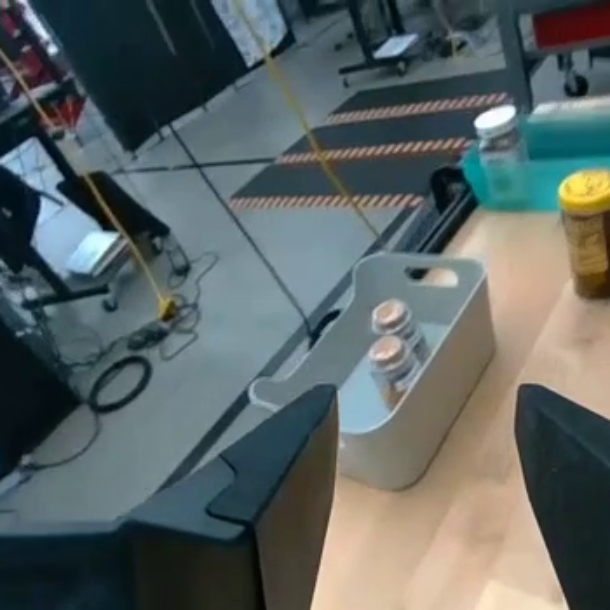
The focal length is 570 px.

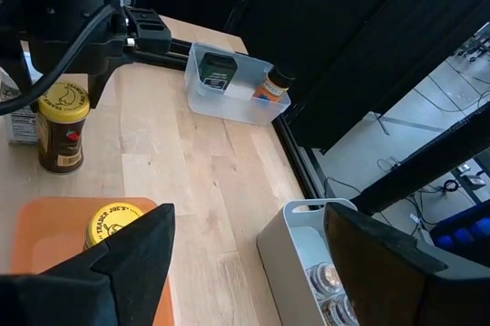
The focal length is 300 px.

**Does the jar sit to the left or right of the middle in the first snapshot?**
Right.

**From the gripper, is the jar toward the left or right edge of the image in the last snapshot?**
Left.

